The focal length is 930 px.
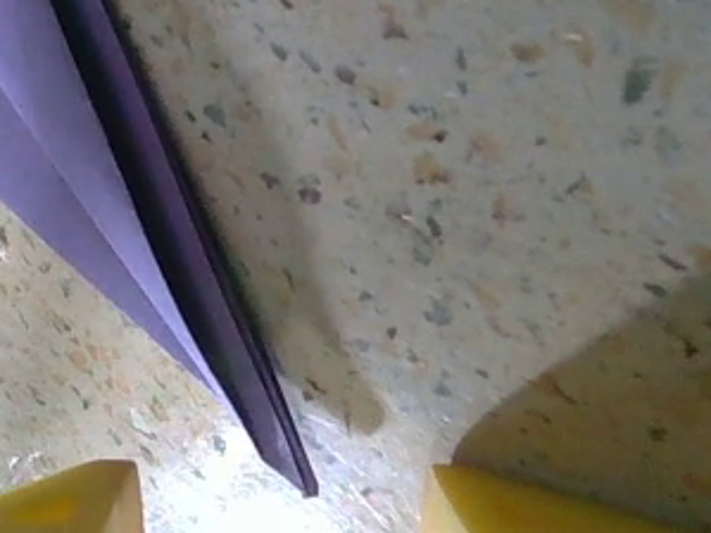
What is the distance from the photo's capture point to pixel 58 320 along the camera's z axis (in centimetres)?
13.6

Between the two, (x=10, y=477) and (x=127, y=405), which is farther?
(x=10, y=477)

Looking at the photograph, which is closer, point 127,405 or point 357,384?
point 357,384

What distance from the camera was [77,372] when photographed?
0.141m

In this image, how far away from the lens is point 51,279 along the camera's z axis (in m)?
0.131

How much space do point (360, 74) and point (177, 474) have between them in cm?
7.8

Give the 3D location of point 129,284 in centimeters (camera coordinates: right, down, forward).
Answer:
(-2.8, 0.2, 11.4)

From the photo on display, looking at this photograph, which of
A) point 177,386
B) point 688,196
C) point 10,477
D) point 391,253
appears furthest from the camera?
point 10,477

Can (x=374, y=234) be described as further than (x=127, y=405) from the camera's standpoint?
No

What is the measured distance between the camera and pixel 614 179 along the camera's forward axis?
0.066 m

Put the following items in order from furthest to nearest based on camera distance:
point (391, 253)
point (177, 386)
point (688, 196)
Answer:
point (177, 386) → point (391, 253) → point (688, 196)

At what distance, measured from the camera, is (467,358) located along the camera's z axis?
0.276ft

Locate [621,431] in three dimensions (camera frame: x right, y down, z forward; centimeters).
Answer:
(2.1, 1.3, 7.7)

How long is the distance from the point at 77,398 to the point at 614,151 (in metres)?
0.105

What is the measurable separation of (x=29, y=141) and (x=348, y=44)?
56 mm

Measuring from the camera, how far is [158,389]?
125 millimetres

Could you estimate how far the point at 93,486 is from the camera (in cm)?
8.4

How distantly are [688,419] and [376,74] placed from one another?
0.114ft

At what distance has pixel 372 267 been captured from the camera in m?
0.086

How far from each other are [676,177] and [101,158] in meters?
0.065

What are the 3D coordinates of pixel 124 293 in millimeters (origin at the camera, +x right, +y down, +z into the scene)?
(-29, 3, 117)

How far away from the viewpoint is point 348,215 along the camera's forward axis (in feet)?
0.278
